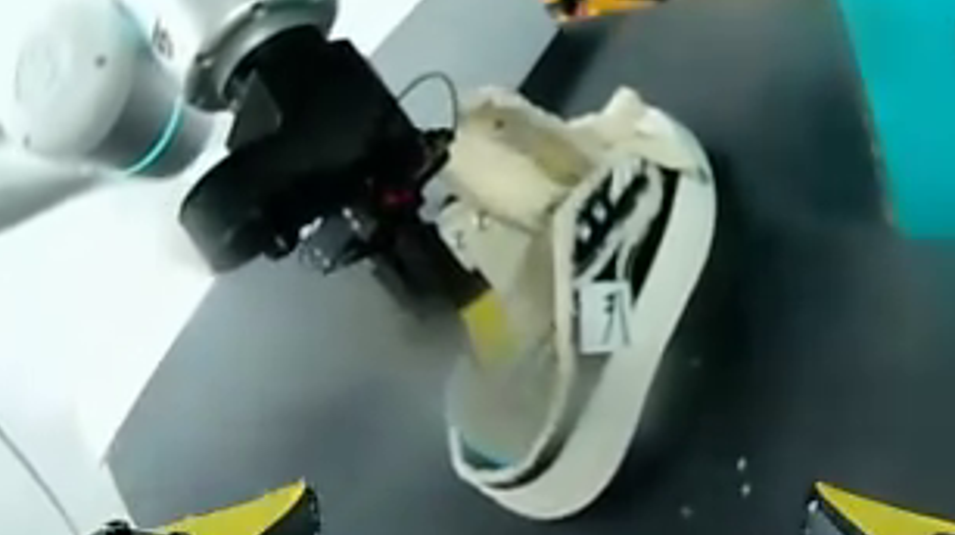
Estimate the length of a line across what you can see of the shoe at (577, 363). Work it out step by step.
Actual size ≈ 19.7 cm
Edge pixels: (577, 119), (577, 511)
Apparent size = 511 − 119 = 392 px
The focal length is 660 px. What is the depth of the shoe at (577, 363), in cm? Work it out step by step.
Distance from the camera = focal length × actual size / apparent size = 660 × 19.7 / 392 = 33.2 cm
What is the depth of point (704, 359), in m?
0.329
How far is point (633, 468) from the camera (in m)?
0.310
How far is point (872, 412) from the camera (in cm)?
26.2
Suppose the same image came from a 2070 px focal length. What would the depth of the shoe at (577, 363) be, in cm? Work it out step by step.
Distance from the camera = focal length × actual size / apparent size = 2070 × 19.7 / 392 = 104.0 cm
